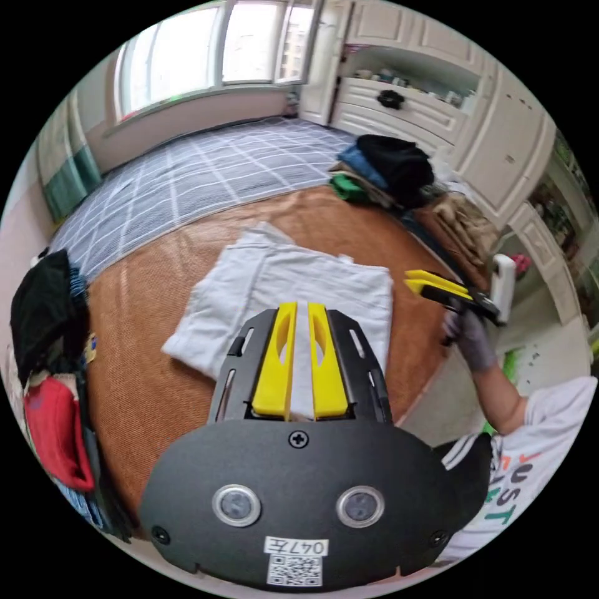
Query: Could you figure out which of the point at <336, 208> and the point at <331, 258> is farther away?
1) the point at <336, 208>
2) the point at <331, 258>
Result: 1
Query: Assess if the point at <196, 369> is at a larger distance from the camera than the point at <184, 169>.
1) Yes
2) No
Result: 2
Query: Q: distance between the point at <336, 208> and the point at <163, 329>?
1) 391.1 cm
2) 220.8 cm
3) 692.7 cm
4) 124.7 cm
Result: 4
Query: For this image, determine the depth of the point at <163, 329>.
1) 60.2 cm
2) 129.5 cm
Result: 1
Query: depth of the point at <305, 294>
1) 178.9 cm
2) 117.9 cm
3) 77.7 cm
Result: 3
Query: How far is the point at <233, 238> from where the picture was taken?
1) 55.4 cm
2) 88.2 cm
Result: 2
